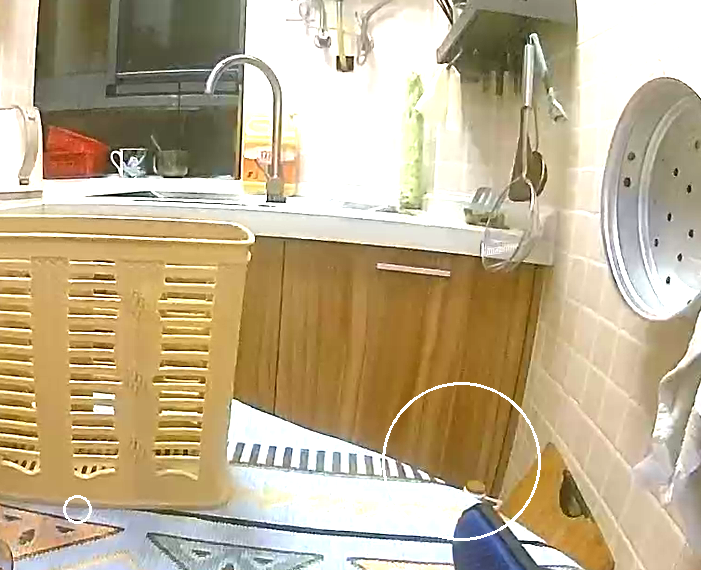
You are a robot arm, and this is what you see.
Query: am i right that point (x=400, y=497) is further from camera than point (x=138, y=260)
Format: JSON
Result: {"value": true}
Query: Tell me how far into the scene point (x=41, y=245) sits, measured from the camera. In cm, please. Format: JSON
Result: {"value_cm": 23.3}
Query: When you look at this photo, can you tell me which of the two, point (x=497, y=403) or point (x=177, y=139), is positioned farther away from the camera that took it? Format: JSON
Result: {"value": "point (x=177, y=139)"}
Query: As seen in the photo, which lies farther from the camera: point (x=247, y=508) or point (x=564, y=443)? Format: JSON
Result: {"value": "point (x=564, y=443)"}
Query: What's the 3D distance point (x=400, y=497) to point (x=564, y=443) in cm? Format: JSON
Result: {"value_cm": 68.0}
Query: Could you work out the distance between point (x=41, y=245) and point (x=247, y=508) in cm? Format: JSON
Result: {"value_cm": 17.9}
